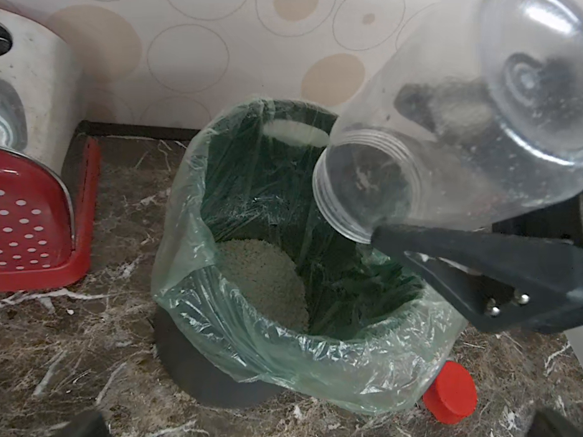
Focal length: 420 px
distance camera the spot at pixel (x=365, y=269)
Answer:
About 39 centimeters.
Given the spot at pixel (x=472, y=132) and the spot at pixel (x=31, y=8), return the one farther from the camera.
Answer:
The spot at pixel (x=31, y=8) is the more distant one.
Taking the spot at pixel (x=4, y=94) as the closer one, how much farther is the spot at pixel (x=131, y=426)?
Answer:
Something like 10 centimeters.
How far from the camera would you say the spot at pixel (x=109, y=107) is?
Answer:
Maybe 58 centimeters.
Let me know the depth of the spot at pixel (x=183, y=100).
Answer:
Looks like 61 centimeters.
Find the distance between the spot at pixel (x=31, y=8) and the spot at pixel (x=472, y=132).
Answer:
It comes to 50 centimeters.
